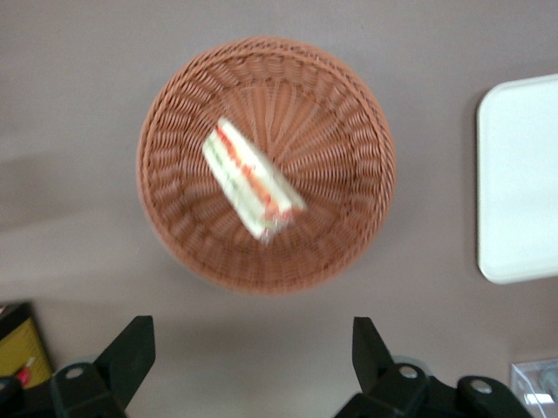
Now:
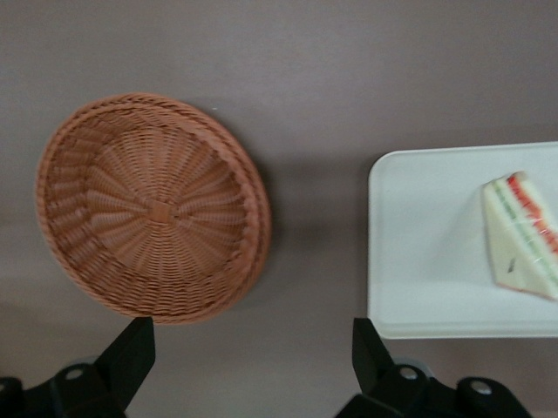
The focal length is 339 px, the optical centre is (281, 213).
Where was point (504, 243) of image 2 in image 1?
out of view
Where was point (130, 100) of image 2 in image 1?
[246, 47]
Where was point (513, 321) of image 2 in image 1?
out of view
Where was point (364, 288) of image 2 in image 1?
[473, 233]
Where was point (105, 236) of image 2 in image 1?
[202, 208]
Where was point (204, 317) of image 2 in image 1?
[324, 279]
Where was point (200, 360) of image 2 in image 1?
[302, 336]
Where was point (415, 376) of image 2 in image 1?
on the gripper
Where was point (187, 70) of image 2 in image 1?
[288, 18]
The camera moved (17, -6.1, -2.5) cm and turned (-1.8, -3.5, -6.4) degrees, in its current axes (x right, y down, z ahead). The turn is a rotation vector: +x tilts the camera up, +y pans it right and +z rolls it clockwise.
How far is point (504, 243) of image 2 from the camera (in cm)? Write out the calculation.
In image 1: out of view, so can't triangulate
Depth by eye: about 41.5 cm
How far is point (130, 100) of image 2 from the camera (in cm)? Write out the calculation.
In image 1: (246, 47)
Lens distortion: small
With the camera's turn undone = (246, 47) rotated by (1.8, 3.5, 6.4) degrees = (286, 32)
Disparity in x = 286 - 130 = 156 px
Pixels from centre = 286 - 281 = 5 px
Depth = (focal length * move right - pixels from centre * move ahead) / disparity = (339 * 17 - 5 * (-2.5)) / 156 = (5763 - (-12.5)) / 156 = 5775.5 / 156 = 37.0 cm
